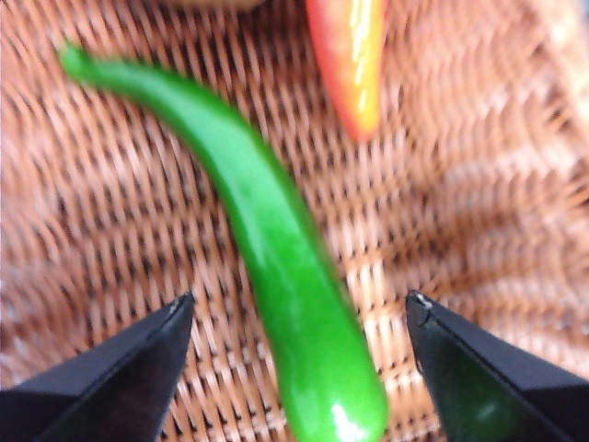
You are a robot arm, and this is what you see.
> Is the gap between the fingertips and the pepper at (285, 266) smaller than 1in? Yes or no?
Yes.
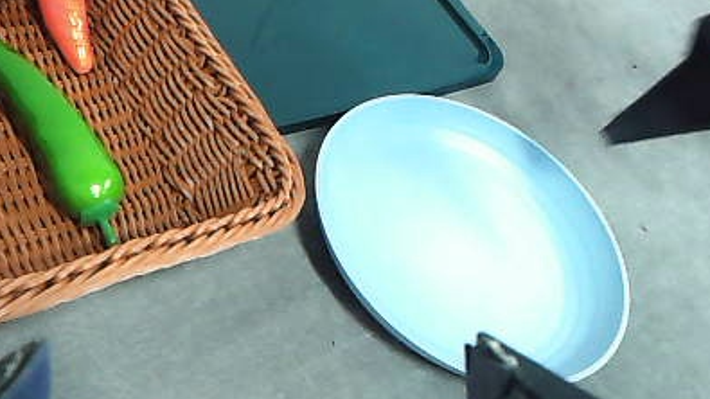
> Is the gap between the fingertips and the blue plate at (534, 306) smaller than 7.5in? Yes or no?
No.
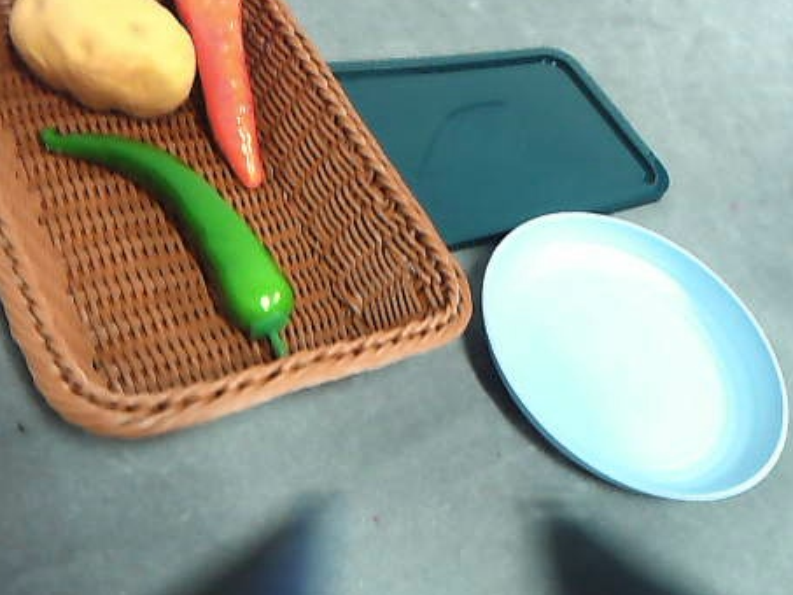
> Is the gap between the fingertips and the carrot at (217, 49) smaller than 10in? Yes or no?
No.
